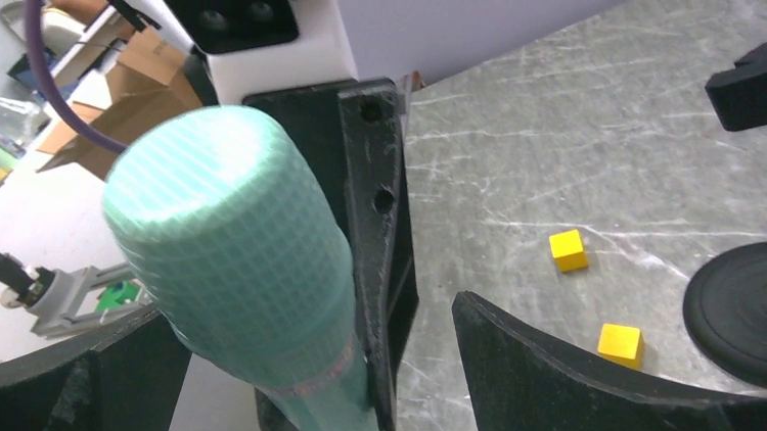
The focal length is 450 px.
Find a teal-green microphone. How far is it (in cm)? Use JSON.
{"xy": [232, 240], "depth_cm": 7.3}
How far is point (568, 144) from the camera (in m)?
0.493
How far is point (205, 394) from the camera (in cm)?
59.8
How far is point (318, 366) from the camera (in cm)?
10.4
